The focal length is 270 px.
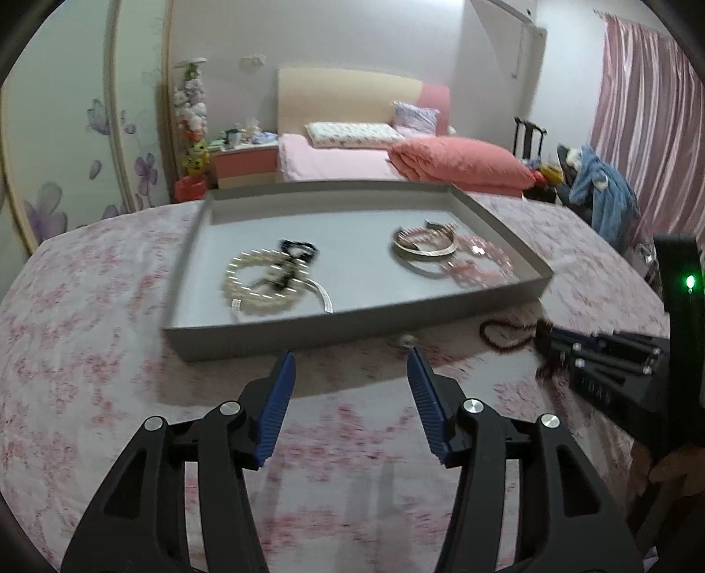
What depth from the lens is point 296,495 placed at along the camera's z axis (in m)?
0.104

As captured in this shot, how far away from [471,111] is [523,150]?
2.103 feet

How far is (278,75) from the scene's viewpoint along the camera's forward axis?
1.498 meters

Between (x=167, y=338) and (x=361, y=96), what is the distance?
223.2cm

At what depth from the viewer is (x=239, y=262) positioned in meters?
0.221

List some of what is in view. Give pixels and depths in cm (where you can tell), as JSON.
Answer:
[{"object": "necklace", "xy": [506, 333]}, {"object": "tray", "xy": [353, 328], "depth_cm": 16.7}, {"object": "bed", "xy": [397, 159], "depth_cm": 140.2}, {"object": "pearls", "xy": [265, 282], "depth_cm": 21.2}]

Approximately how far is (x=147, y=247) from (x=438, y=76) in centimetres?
259.9

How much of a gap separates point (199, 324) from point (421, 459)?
170mm

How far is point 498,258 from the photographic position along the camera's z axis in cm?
26.8

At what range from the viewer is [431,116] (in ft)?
6.286

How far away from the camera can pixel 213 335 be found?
0.139 metres

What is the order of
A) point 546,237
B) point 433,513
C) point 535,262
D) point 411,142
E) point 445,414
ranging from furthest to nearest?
point 411,142
point 546,237
point 535,262
point 433,513
point 445,414

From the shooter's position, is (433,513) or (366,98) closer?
(433,513)

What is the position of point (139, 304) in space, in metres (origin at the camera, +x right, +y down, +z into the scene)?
(-0.181, 0.016, 0.180)

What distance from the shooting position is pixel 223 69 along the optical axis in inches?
53.39

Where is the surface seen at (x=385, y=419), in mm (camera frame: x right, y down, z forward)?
(19, 76, 141)

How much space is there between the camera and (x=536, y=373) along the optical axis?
0.547 feet

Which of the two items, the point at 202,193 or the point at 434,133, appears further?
the point at 434,133
